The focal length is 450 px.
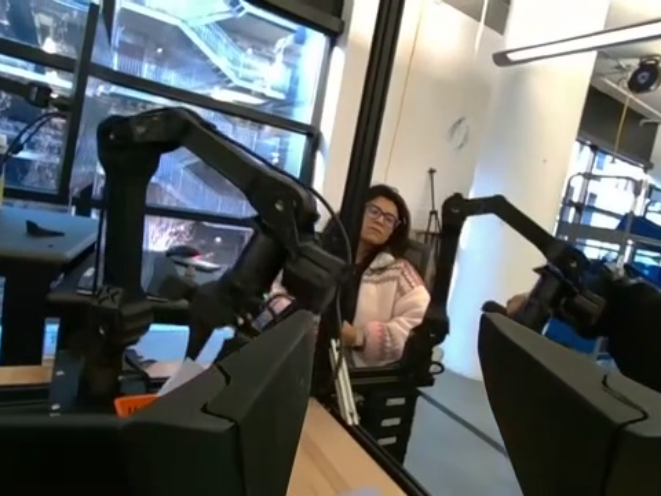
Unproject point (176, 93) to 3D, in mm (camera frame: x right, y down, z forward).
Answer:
(-1135, -1149, 3372)

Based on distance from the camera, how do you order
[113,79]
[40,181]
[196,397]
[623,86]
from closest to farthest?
[196,397]
[40,181]
[113,79]
[623,86]

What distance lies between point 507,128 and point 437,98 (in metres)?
0.605

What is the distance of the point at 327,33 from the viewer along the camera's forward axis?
143.56 inches

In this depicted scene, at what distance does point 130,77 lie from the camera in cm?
324.2

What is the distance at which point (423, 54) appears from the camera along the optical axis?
3439mm

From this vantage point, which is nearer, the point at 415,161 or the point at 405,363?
the point at 405,363

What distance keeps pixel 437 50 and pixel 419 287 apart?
8.561 feet

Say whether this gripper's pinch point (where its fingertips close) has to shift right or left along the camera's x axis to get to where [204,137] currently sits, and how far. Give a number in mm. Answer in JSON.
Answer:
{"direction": "left", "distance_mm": 184}

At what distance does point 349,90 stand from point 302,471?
3.320 metres

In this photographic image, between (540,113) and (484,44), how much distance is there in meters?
0.795

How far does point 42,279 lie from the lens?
37.96 inches

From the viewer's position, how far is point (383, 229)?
5.294 ft

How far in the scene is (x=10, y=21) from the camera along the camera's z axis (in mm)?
2891

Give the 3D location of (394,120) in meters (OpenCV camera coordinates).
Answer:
(0.501, -0.988, 3.450)

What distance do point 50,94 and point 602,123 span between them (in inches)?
189.43

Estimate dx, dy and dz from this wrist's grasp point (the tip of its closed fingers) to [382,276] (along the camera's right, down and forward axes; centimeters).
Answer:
(16.6, 7.9, 144.6)

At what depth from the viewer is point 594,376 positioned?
69 mm

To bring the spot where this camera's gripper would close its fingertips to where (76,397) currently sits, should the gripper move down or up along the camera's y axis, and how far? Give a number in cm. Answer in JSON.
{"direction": "down", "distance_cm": 19.6}

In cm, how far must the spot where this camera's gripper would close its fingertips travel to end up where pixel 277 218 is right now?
47.9

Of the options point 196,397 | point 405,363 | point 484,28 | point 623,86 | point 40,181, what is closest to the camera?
point 196,397

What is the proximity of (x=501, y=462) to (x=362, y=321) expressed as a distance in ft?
5.258

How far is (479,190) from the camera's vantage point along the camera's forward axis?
142.21 inches

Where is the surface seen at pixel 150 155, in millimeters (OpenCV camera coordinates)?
(-250, -130, 635)

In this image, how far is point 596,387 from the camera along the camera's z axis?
6.5 centimetres

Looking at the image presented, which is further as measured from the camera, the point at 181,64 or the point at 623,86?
the point at 623,86

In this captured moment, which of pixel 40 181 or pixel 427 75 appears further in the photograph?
pixel 427 75
